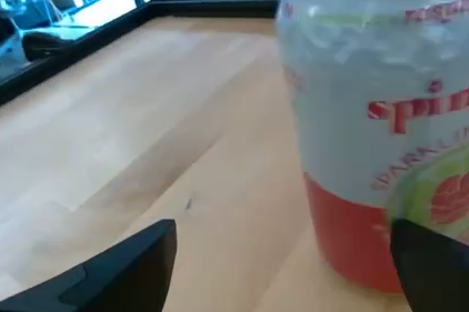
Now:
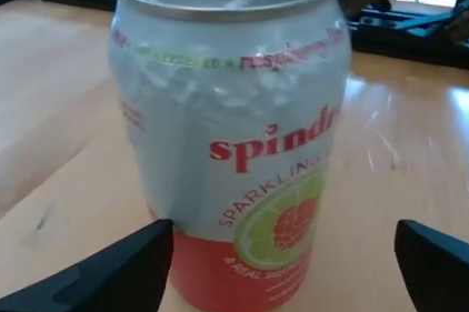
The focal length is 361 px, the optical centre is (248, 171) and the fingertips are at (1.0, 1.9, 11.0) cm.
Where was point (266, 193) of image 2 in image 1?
[425, 158]
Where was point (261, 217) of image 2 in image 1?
[418, 184]
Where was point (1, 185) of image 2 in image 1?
[152, 175]
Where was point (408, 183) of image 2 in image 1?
out of view
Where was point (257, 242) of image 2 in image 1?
[411, 212]
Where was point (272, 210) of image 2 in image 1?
[431, 178]
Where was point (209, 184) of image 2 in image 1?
[364, 148]
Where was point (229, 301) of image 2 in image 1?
[374, 274]
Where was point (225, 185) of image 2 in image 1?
[379, 147]
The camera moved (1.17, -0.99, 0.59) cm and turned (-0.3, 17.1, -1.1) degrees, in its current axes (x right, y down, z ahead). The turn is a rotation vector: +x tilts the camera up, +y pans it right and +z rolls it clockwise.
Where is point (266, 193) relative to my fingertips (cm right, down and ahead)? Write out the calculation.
Same point in image 1: (425, 158)
Lens distortion: small
Without the rotation = (425, 158) rotated by (0.3, -17.1, 1.1) degrees = (306, 159)
Shift in x = 306 - 266 = 40 px
Pixels from centre = 306 - 248 = 58 px
Depth = (focal length * move right - pixels from centre * move ahead) / shift = (361 * 1.17 - 58 * 0.59) / 40 = (422.37 - 34.22) / 40 = 388.15 / 40 = 9.7 cm
Right of the camera = (x - centre x) * depth / focal length = (266 - 248) * 9.7 / 361 = 0.5 cm
Down from the camera = (y - centre y) * depth / focal length = (193 - 171) * 9.7 / 361 = 0.6 cm
From the fingertips = (right, down, depth) - fingertips = (0.5, 0.6, 9.7) - (1.0, 1.9, 11.0) = (-0.5, -1.3, -1.3) cm
If I closed now, would that point be between the fingertips? maybe
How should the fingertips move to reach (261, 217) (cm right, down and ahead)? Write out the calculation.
Same point in image 1: (418, 184)
Lens distortion: small
Without the rotation = (418, 184) rotated by (0.3, -17.1, 1.1) degrees = (299, 183)
Shift in x = 299 - 261 = 38 px
Pixels from centre = 299 - 248 = 51 px
Depth = (focal length * move right - pixels from centre * move ahead) / shift = (361 * 1.17 - 51 * 0.59) / 38 = (422.37 - 30.09) / 38 = 392.28 / 38 = 10.3 cm
Right of the camera = (x - centre x) * depth / focal length = (261 - 248) * 10.3 / 361 = 0.4 cm
Down from the camera = (y - centre y) * depth / focal length = (217 - 171) * 10.3 / 361 = 1.3 cm
From the fingertips = (right, down, depth) - fingertips = (0.4, 1.3, 10.3) - (1.0, 1.9, 11.0) = (-0.6, -0.6, -0.7) cm
If I closed now, would that point be between the fingertips? yes
